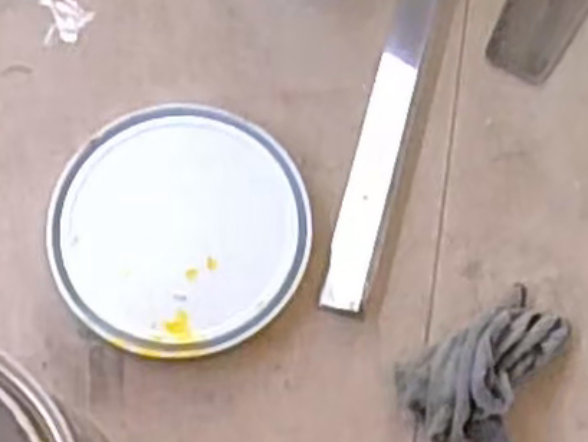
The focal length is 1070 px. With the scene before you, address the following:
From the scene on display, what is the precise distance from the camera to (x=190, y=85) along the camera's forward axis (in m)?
0.610

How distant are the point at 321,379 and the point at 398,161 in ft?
0.419

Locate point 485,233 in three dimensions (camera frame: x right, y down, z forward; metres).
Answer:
(0.105, 0.007, 0.592)

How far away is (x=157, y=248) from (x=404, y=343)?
141 mm

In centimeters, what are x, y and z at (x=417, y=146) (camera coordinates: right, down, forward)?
(7.0, -4.2, 60.4)

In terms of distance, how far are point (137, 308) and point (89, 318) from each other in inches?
0.99

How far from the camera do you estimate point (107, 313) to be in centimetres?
56.1

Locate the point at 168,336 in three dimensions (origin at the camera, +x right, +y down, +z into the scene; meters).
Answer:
(-0.065, 0.060, 0.561)

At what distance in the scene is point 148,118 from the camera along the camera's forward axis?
59.4 centimetres

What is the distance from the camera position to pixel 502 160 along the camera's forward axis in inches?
23.76

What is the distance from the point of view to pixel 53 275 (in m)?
0.569

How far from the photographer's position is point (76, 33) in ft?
2.012

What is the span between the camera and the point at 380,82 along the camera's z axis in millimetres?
613

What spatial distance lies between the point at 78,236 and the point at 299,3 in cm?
19.1

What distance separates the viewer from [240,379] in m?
0.567

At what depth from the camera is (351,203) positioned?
1.941 feet

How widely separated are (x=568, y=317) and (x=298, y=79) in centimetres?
20.0

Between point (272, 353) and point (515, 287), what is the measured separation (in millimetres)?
135
